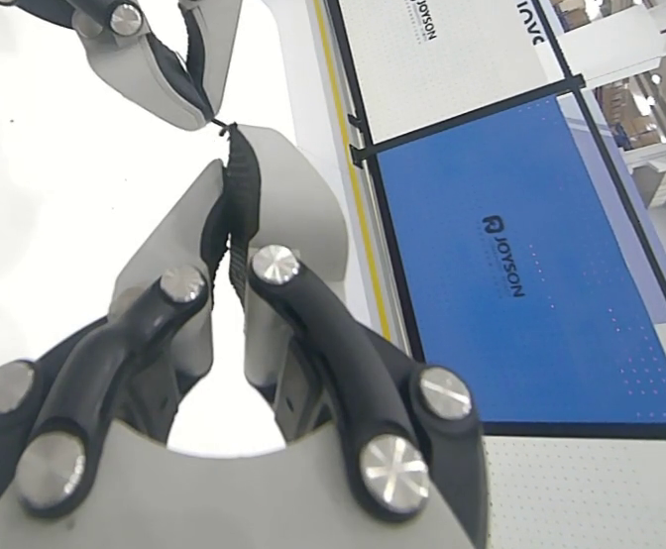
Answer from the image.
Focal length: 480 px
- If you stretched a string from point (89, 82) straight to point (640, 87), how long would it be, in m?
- Around 6.27 m.
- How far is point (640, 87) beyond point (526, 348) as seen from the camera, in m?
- Around 2.90 m.
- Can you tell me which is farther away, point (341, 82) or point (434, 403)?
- Point (341, 82).
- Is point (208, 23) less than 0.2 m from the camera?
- Yes.
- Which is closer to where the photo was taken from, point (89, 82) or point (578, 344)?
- Point (89, 82).
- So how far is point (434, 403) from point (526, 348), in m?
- Around 2.37 m.
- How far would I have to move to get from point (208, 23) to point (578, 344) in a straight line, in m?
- Around 2.35 m.
